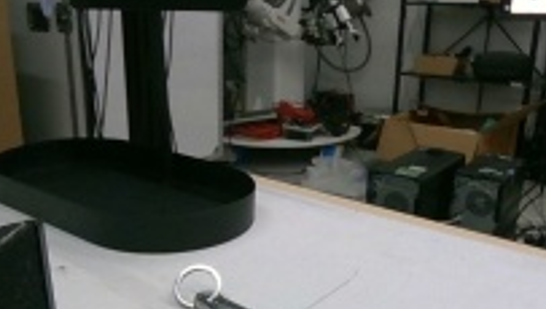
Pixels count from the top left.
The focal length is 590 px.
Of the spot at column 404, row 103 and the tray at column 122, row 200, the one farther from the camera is the spot at column 404, row 103.
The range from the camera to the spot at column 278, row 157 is 3.21 meters.
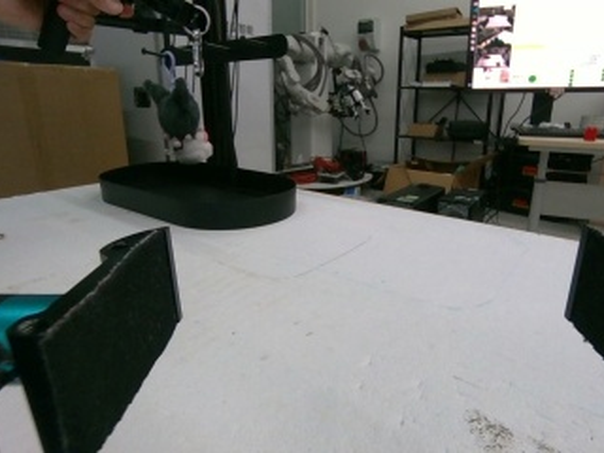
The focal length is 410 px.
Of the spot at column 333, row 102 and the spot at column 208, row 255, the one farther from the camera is the spot at column 333, row 102.
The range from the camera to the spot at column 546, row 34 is 1.43 meters.
